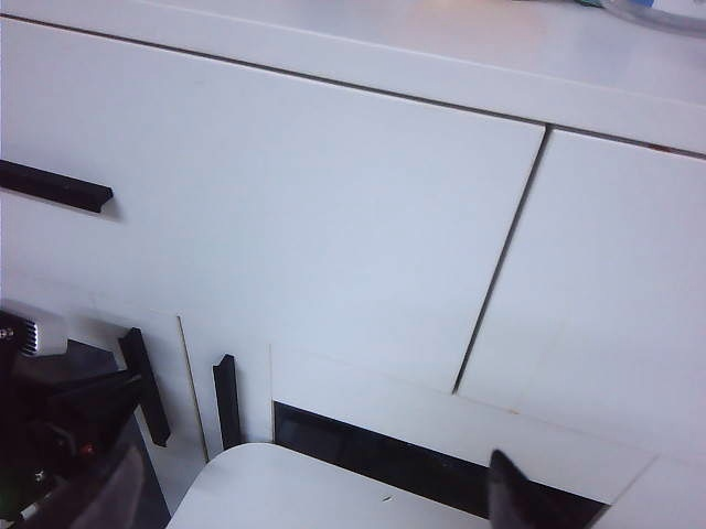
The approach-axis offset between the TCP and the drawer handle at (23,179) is 20.9 cm.
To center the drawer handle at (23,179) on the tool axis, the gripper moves 19.1 cm to the left and 3.0 cm down.
